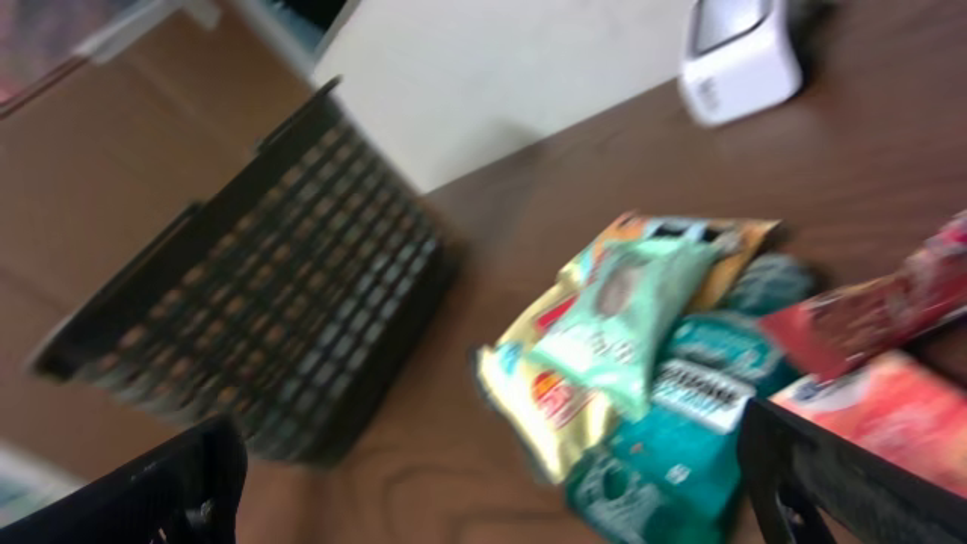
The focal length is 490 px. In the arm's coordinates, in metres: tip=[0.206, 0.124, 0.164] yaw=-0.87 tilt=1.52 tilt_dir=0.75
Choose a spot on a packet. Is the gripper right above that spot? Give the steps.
Packet: pixel (599, 345)
Going straight down, the gripper lands: below the image
Gap right in the image ≈ -0.012 m
Gap up in the image ≈ 0.159 m
Image right, in the arm's axes = (cos(yaw), sin(yaw)) = (cos(-0.87), sin(-0.87)) = (0.645, -0.764)
Image up, in the arm's axes = (-sin(yaw), cos(yaw)) = (0.764, 0.645)
Move = gap right · image right + gap up · image up = -0.012 · (0.645, -0.764) + 0.159 · (0.764, 0.645) = (0.114, 0.112) m
Goal = tip + move = (0.206, 0.124) + (0.114, 0.112) = (0.320, 0.236) m
Distance to move = √(0.114² + 0.112²) = 0.160 m
Lined up (within 0.02 m)? 0.160 ≥ 0.02, so no
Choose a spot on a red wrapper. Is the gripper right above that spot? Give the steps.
Red wrapper: pixel (861, 319)
Going straight down, the gripper lands: below the image
Gap right in the image ≈ 0.095 m
Gap up in the image ≈ 0.105 m
Image right, in the arm's axes = (cos(yaw), sin(yaw)) = (cos(-0.87), sin(-0.87)) = (0.645, -0.764)
Image up, in the arm's axes = (-sin(yaw), cos(yaw)) = (0.764, 0.645)
Move = gap right · image right + gap up · image up = 0.095 · (0.645, -0.764) + 0.105 · (0.764, 0.645) = (0.141, -0.005) m
Goal = tip + move = (0.206, 0.124) + (0.141, -0.005) = (0.347, 0.119) m
Distance to move = √(0.141² + (-0.005)²) = 0.141 m
Lined up (within 0.02 m)? 0.141 ≥ 0.02, so no
